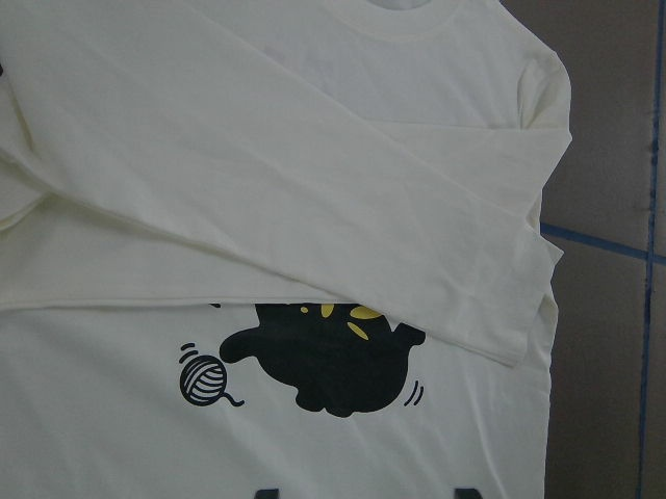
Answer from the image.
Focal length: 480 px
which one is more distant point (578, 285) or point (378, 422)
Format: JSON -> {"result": "point (578, 285)"}
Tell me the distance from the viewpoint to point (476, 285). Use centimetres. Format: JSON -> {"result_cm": 41.6}
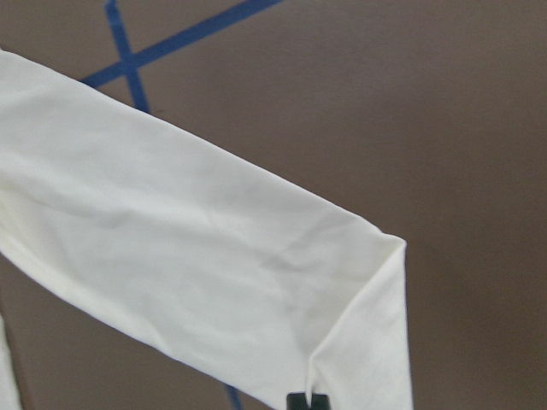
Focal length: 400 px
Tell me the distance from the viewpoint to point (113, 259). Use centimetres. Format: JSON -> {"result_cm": 26.4}
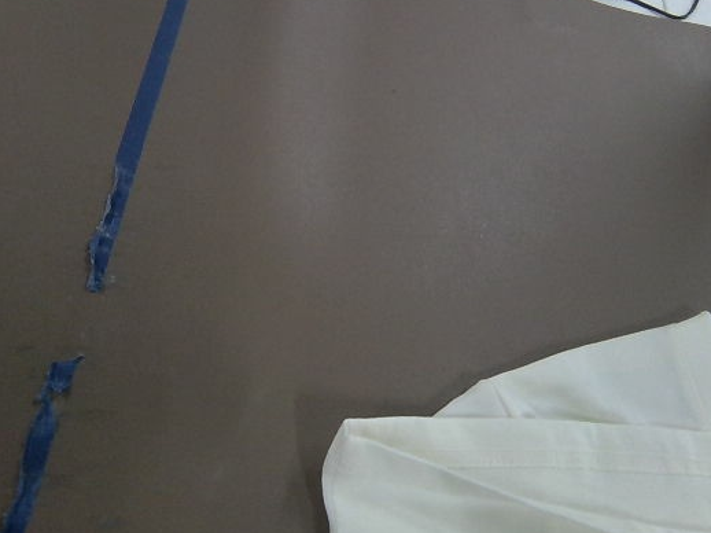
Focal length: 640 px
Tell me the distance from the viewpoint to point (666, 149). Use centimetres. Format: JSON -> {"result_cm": 37.8}
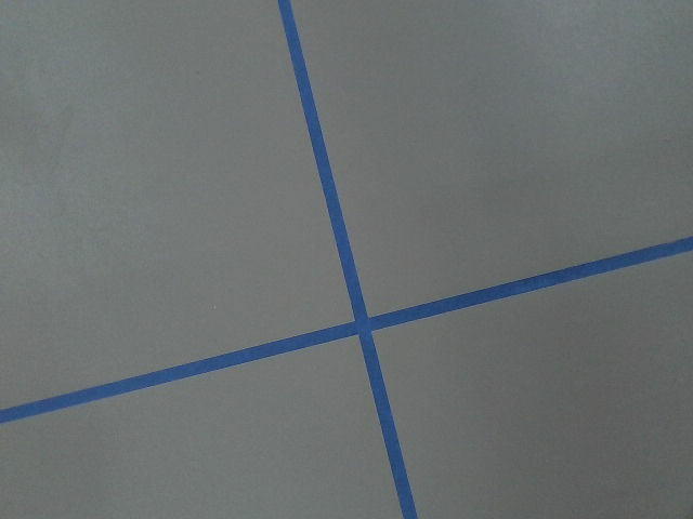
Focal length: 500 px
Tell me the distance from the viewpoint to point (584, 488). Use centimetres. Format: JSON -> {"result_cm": 35.5}
